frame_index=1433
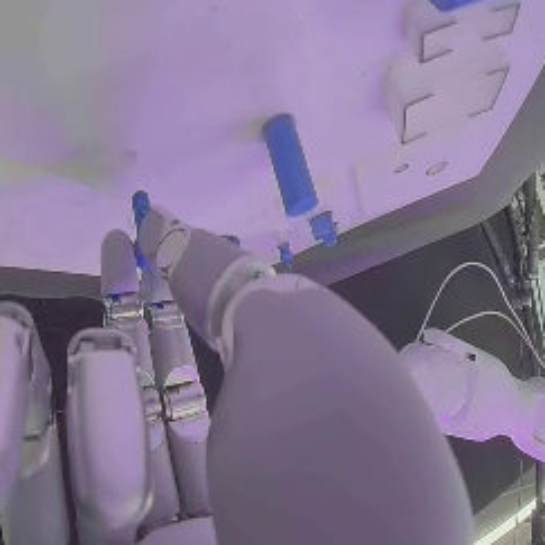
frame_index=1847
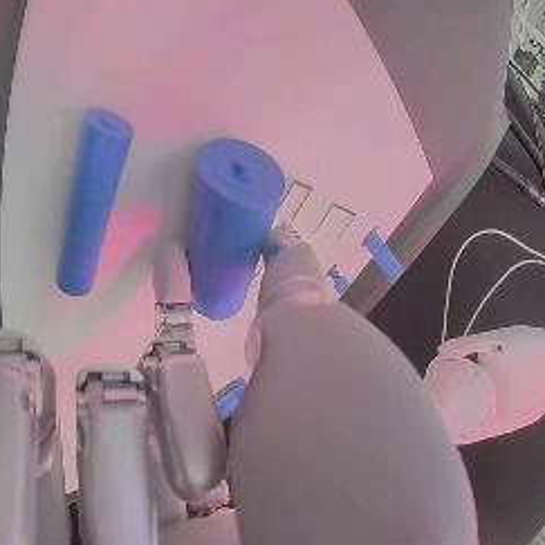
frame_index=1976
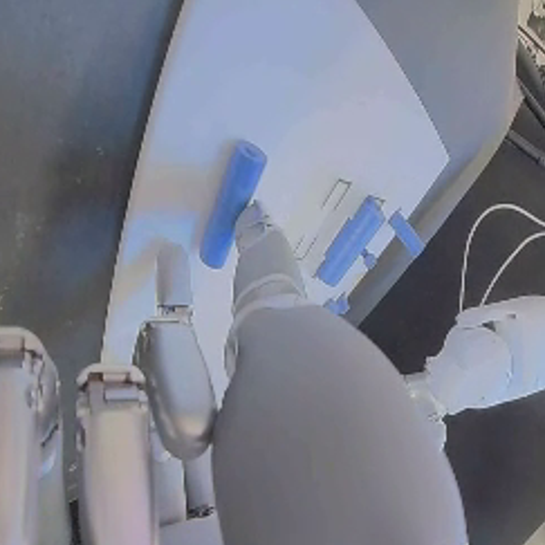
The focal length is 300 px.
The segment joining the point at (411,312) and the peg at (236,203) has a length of 76.1 centimetres.
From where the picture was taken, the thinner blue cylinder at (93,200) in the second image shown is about 7.7 centimetres away.
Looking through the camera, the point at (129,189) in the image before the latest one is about 10.2 centimetres away.
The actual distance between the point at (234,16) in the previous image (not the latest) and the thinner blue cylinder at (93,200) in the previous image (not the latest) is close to 6.4 centimetres.
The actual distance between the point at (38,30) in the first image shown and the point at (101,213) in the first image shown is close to 11.9 centimetres.
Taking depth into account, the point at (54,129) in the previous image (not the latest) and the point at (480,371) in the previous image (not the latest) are 44.0 centimetres apart.
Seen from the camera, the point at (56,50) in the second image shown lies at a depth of 5.9 centimetres.
